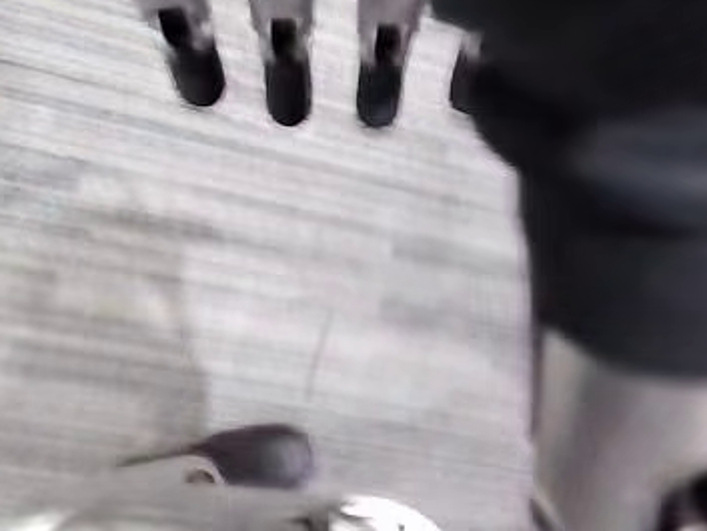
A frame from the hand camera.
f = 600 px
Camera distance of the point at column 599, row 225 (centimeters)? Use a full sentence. In this image, the depth of the point at column 599, row 225 is roughly 6.7 centimeters.
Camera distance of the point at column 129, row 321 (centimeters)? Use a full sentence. In this image, the depth of the point at column 129, row 321 is roughly 56.9 centimeters.
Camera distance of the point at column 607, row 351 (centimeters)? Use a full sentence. In this image, the depth of the point at column 607, row 351 is roughly 7.5 centimeters.
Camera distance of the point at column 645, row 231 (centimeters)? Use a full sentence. In this image, the depth of the point at column 645, row 231 is roughly 6.5 centimeters.
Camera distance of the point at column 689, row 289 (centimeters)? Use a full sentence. In this image, the depth of the point at column 689, row 289 is roughly 6.7 centimeters.
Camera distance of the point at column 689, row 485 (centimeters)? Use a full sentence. In this image, the depth of the point at column 689, row 485 is roughly 8.1 centimeters.
